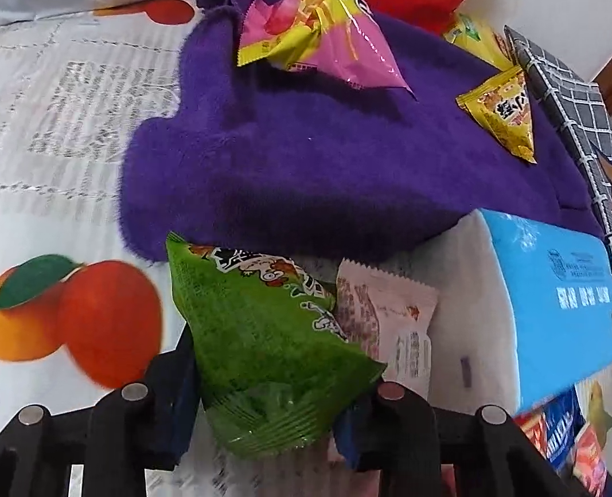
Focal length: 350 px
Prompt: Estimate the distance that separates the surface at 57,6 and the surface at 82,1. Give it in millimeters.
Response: About 22 mm

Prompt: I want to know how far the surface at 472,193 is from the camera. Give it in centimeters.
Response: About 22.6 cm

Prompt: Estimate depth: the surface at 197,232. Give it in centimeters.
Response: About 12.9 cm

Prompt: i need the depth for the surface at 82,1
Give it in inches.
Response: About 6.9 in

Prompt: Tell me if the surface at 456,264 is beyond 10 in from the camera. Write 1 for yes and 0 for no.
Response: 0

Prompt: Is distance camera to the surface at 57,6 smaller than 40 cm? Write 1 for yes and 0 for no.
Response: 1

